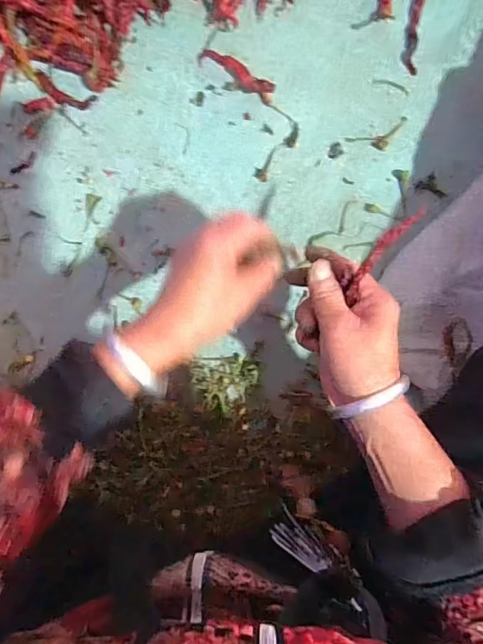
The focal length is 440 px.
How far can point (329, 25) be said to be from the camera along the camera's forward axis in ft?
1.507

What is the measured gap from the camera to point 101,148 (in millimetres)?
482

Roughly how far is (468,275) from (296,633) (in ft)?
1.106

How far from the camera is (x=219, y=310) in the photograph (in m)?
0.307

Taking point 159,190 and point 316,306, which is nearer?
point 316,306

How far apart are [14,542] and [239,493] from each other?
8.32 inches

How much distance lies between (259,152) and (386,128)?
0.422 ft

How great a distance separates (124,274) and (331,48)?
317 mm

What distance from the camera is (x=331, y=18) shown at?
0.459 metres

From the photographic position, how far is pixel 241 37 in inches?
18.29

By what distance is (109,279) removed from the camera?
476 mm

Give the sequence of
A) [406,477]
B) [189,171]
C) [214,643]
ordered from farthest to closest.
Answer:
1. [189,171]
2. [406,477]
3. [214,643]

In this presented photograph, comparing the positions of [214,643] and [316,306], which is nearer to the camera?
[214,643]

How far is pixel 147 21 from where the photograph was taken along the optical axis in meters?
0.472

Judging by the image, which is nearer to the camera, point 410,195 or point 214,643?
point 214,643

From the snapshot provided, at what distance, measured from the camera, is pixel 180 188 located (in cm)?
47.3

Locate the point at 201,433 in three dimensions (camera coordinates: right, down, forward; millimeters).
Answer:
(-41, 113, 449)

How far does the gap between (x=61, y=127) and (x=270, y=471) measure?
43.3 cm

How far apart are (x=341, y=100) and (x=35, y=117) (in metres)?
0.336

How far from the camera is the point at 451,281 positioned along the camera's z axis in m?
0.423

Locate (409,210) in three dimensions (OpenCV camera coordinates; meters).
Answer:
(0.166, -0.111, 0.454)

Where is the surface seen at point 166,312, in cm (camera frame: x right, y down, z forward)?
(-5.3, -0.6, 30.5)

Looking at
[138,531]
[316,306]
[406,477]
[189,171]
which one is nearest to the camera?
[406,477]
